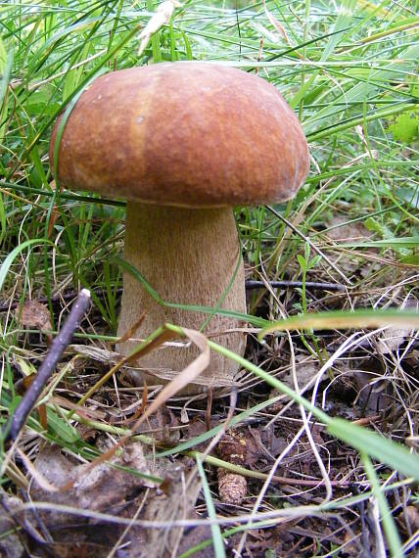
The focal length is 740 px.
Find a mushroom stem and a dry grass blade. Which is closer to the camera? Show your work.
Mushroom stem: pixel (182, 280), depth: about 35.9 cm
Dry grass blade: pixel (166, 391), depth: about 26.8 cm
Comparison: 26.8 < 35.9
Closer: dry grass blade
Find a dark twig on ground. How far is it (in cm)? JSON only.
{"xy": [49, 363], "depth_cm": 27.6}
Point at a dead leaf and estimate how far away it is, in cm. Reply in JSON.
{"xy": [34, 315], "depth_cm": 35.8}
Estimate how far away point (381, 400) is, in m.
0.373
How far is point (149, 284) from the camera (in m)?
0.358
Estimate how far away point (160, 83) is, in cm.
30.3
